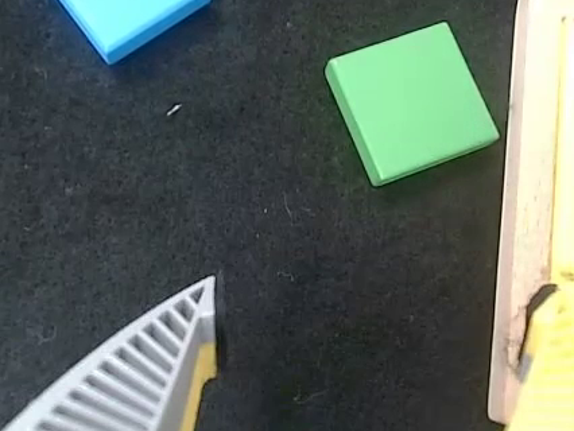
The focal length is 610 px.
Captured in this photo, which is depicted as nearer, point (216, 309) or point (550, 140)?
point (216, 309)

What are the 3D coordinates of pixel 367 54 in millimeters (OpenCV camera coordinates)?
(21, -42, 160)

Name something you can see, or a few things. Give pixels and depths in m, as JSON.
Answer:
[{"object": "green square", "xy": [414, 98], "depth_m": 0.160}, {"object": "light blue triangle", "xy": [124, 0], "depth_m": 0.156}]

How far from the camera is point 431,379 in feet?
0.518

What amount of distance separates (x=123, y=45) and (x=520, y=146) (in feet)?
0.351

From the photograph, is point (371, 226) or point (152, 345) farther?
point (371, 226)

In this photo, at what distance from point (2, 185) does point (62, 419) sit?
0.284 feet

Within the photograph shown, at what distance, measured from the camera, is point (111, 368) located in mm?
97

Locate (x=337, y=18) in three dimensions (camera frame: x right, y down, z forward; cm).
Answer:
(1.4, -5.5, 17.1)

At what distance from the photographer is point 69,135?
0.512ft

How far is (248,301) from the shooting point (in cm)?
15.5

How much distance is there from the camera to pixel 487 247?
165mm

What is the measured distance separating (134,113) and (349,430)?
9.7 cm

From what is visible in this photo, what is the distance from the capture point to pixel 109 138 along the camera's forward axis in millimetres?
157

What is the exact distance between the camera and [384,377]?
157mm

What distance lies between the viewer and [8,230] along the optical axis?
0.150 meters

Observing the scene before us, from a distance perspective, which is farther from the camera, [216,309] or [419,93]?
[419,93]

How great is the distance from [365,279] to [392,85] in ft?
0.166
